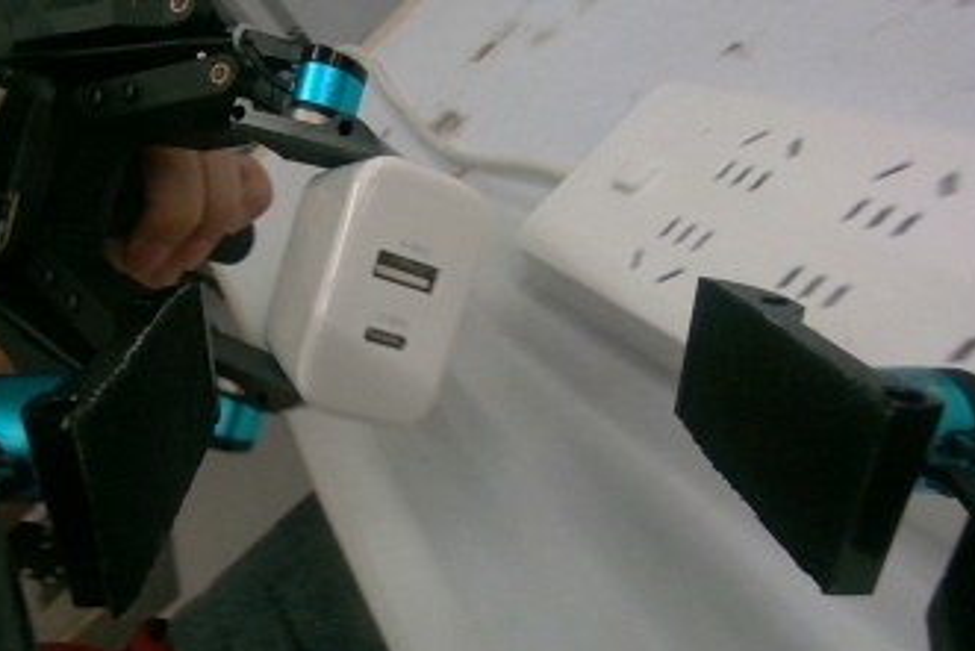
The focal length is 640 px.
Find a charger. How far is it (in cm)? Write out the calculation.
Location: (390, 222)
Opposite edges: (331, 406), (413, 167)
Size in pixels = sqrt((413 - 331)^2 + (406 - 167)^2) = 253 px
True size: about 5.2 cm
Distance = focal length * true size / size in pixels = 640 * 5.2 / 253 = 13.2 cm
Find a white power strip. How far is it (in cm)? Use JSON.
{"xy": [846, 210], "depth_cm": 17.1}
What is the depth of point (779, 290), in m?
0.170
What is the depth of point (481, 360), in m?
0.261
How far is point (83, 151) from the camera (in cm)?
16.8
